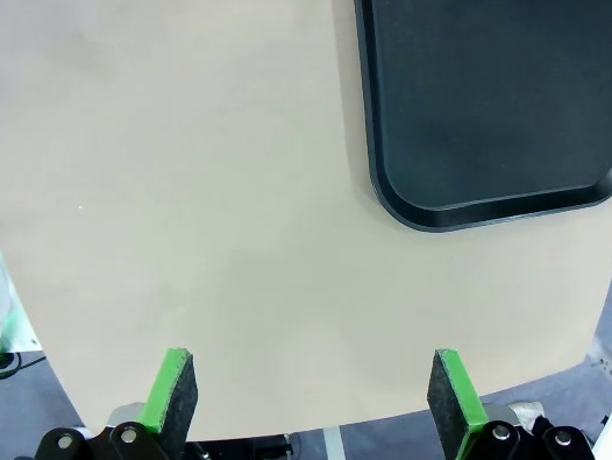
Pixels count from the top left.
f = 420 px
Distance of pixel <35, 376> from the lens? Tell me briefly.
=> I'd say 1.432 m.
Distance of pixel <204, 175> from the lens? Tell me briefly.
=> I'd say 0.294 m.
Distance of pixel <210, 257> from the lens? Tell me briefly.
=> I'd say 0.321 m.
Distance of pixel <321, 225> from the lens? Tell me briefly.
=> I'd say 0.319 m.
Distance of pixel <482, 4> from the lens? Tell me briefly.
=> I'd say 0.256 m.
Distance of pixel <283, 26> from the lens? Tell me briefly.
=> I'd say 0.258 m.
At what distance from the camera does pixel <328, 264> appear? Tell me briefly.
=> It's roughly 0.333 m from the lens.
